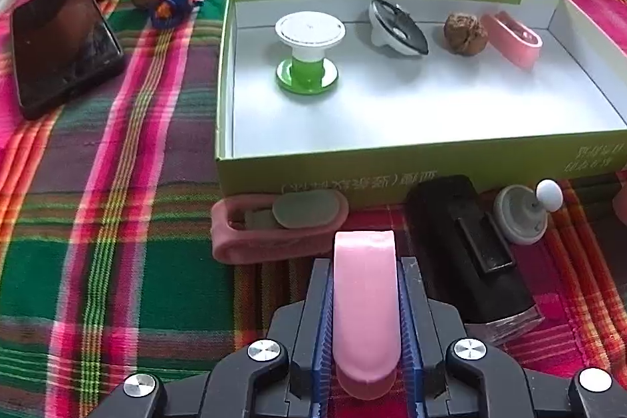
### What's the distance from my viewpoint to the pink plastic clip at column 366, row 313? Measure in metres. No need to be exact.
Roughly 0.11m.

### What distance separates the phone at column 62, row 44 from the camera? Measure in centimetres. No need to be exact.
Somewhere near 21cm.

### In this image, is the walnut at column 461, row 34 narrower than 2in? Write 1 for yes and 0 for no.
1

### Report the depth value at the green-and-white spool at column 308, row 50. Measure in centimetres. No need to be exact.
The camera is 19cm from the green-and-white spool at column 308, row 50.

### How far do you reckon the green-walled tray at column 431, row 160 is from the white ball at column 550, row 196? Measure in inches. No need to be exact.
That's roughly 2in.

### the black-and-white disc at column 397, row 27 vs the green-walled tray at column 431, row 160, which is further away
The black-and-white disc.

